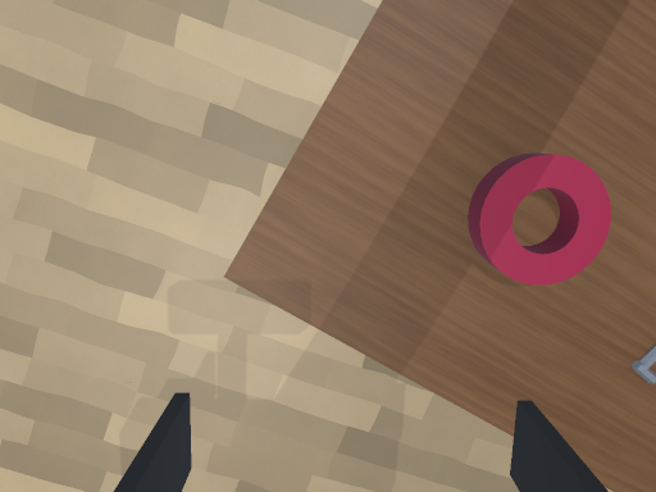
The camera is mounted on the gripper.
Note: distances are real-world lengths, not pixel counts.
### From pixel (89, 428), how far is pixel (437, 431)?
It comes to 7.6 inches.

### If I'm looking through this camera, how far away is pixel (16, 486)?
Depth: 11.1 inches.

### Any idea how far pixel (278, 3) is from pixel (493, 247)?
Roughly 6.1 inches in a straight line.

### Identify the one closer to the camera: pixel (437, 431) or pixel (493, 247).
Pixel (493, 247), by the look of it.

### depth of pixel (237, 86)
9.6 inches, roughly.

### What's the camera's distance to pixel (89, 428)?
I'd say 10.9 inches.

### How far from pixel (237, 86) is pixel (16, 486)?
Roughly 9.9 inches in a straight line.

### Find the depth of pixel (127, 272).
It's roughly 10.2 inches from the lens.

